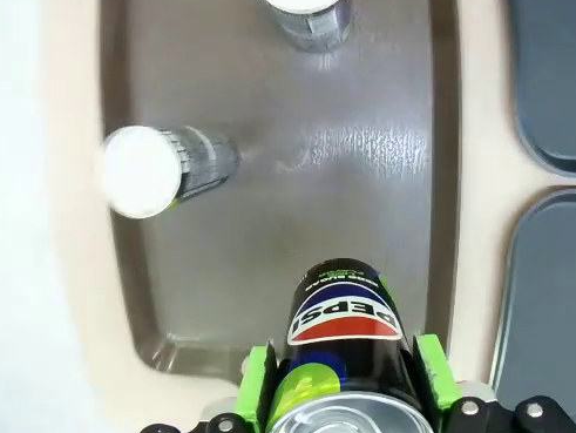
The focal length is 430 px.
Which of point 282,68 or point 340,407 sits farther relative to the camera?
point 282,68

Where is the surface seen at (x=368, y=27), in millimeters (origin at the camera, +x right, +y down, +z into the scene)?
(60, -145, 299)

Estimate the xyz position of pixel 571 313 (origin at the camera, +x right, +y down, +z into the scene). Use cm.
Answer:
(24.8, 8.2, 30.7)

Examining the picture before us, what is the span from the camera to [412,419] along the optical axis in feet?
0.338

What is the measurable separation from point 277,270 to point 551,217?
22.6 centimetres

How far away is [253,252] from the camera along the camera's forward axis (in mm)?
336

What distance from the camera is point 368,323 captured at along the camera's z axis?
5.51 inches

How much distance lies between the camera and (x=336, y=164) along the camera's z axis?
32.3 centimetres

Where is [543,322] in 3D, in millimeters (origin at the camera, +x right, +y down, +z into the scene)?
(218, 88, 310)

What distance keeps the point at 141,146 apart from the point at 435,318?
267 mm

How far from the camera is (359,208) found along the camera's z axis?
32.8 centimetres

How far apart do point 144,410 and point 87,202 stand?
21.2 centimetres

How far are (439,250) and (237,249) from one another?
0.163m

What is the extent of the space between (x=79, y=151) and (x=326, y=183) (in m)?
0.211

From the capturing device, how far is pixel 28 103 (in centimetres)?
32.7

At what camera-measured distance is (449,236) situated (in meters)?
0.327

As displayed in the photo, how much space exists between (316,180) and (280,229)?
0.155 feet

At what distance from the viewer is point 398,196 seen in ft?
1.067

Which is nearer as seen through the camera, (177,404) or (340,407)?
(340,407)

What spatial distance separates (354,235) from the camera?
332mm
